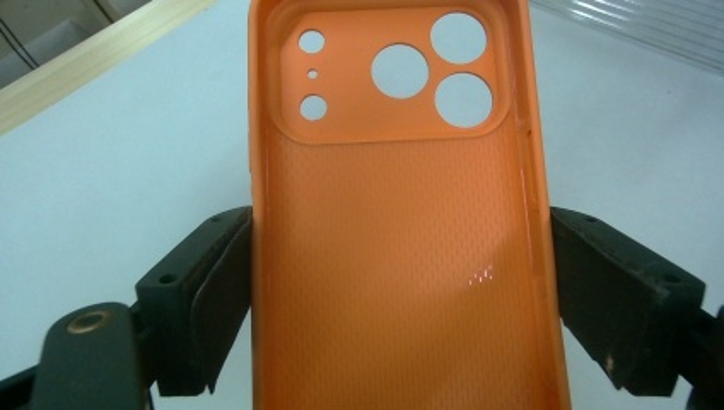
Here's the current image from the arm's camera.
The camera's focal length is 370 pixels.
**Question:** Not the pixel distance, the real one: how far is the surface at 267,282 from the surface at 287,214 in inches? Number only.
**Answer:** 0.7

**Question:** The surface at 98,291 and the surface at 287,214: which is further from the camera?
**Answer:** surface at 98,291

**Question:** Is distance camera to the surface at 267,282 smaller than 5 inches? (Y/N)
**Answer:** Y

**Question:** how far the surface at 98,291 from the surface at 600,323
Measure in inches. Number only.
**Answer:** 9.5

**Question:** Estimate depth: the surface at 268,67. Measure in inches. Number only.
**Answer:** 3.7

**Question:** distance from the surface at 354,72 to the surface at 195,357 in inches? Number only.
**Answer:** 2.9

